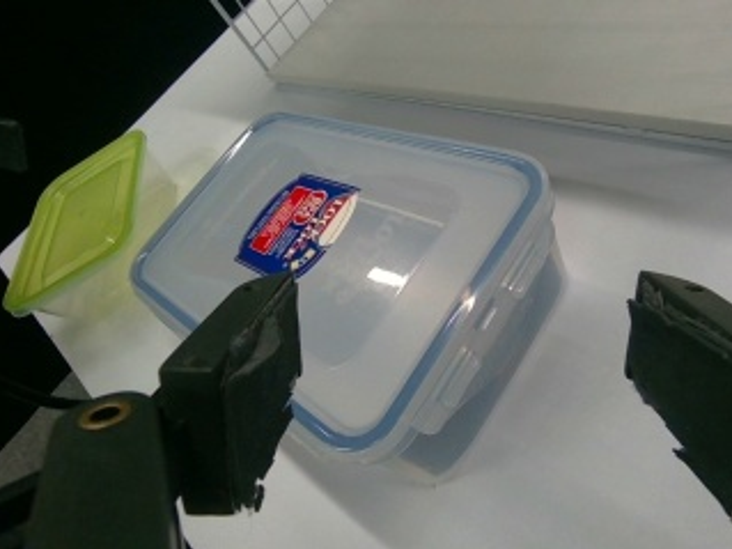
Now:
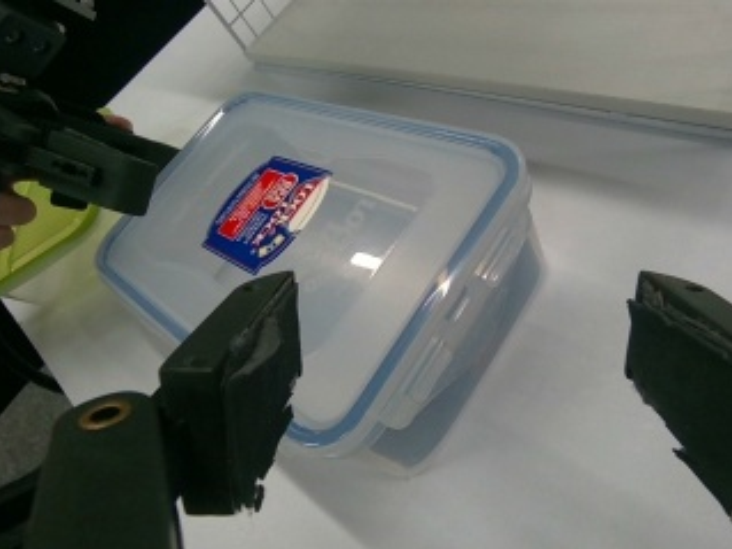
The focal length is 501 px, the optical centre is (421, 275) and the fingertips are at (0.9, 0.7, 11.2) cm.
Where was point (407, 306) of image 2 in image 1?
[437, 317]
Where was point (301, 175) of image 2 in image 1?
[330, 191]
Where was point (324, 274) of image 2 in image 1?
[355, 287]
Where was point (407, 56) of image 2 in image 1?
[427, 76]
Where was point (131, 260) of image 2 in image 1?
[165, 274]
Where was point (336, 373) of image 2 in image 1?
[369, 381]
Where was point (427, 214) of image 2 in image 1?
[453, 229]
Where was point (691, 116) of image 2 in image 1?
[708, 130]
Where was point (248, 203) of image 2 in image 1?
[278, 219]
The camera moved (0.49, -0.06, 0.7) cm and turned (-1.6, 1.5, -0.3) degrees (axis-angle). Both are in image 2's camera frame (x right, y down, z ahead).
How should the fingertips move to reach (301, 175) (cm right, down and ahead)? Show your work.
Same point in image 1: (330, 191)
Lens distortion: small
Without the rotation = (330, 191) rotated by (1.6, -1.5, 0.3) degrees = (316, 176)
Disparity in x = 316 - 301 = 15 px
Pixels from centre = 316 - 421 = -105 px
Depth = (focal length × move right - pixels from centre × move ahead) / disparity = (501 × 0.49 - (-105) × 0.7) / 15 = (245.49 - (-73.5)) / 15 = 318.99 / 15 = 21.3 cm
Right of the camera = (x - centre x) × depth / focal length = (301 - 421) × 21.3 / 501 = -5.1 cm
Down from the camera = (y - centre y) × depth / focal length = (175 - 275) × 21.3 / 501 = -4.3 cm
From the fingertips = (right, down, depth) - fingertips = (-5.1, -4.3, 21.3) - (0.9, 0.7, 11.2) = (-6.0, -5.0, 10.1) cm
Between the fingers? no
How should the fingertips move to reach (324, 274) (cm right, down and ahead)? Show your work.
Same point in image 1: (355, 287)
Lens distortion: small
Without the rotation = (355, 287) rotated by (1.6, -1.5, 0.3) degrees = (342, 273)
Disparity in x = 342 - 324 = 18 px
Pixels from centre = 342 - 421 = -79 px
Depth = (focal length × move right - pixels from centre × move ahead) / disparity = (501 × 0.49 - (-79) × 0.7) / 18 = (245.49 - (-55.3)) / 18 = 300.79 / 18 = 16.7 cm
Right of the camera = (x - centre x) × depth / focal length = (324 - 421) × 16.7 / 501 = -3.2 cm
Down from the camera = (y - centre y) × depth / focal length = (274 - 275) × 16.7 / 501 = 0.0 cm
From the fingertips = (right, down, depth) - fingertips = (-3.2, 0.0, 16.7) - (0.9, 0.7, 11.2) = (-4.1, -0.7, 5.5) cm
Between the fingers? no
